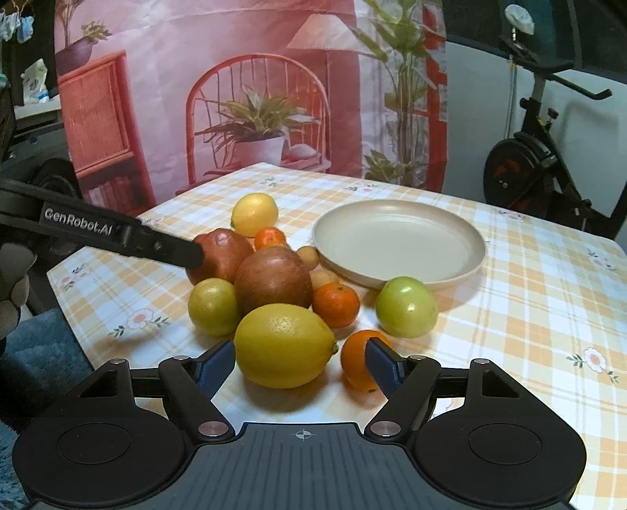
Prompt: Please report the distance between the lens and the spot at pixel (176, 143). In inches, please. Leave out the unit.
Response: 26.4

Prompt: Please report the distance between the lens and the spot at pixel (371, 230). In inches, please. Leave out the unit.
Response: 14.0

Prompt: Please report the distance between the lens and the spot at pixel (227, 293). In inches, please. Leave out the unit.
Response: 8.8

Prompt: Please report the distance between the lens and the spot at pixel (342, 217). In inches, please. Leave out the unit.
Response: 14.5

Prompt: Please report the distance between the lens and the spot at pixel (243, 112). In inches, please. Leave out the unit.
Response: 27.1

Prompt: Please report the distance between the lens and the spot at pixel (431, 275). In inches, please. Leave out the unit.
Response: 10.8

